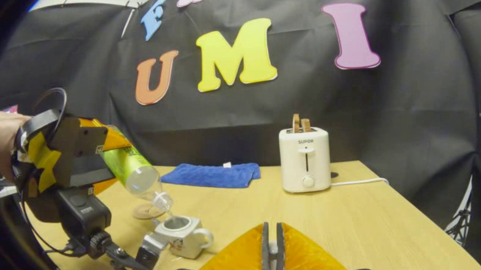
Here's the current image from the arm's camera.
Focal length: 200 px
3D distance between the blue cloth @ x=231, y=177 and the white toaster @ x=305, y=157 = 27.7cm.
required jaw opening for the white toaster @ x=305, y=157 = 11.8cm.
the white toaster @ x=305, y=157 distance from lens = 46.9cm.
